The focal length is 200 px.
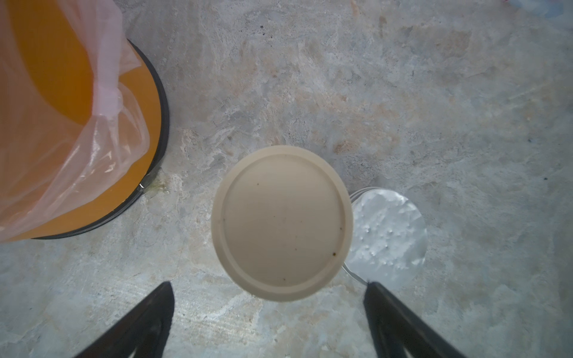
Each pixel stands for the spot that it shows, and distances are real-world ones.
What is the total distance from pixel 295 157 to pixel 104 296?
0.823ft

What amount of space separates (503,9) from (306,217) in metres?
0.46

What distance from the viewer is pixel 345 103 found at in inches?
10.30

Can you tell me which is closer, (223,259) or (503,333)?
(223,259)

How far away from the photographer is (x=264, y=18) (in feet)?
0.87

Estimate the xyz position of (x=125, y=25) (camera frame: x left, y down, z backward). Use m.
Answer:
(0.182, -0.176, -0.246)

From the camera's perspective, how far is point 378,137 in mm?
261

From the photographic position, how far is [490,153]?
0.899 feet

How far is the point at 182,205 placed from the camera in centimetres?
23.0

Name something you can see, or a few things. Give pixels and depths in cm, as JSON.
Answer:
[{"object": "beige lid", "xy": [282, 223], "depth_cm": 11.2}, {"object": "silver lid", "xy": [388, 235], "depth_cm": 17.9}]

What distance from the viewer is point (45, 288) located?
0.685 feet

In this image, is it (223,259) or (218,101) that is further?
(218,101)

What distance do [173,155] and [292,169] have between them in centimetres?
17.8

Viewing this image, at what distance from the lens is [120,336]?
0.06 meters

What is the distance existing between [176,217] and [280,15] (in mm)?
275

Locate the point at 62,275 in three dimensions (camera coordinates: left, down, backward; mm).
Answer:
(224, 95, -211)

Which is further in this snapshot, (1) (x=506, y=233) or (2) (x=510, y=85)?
(2) (x=510, y=85)

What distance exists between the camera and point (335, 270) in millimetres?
112
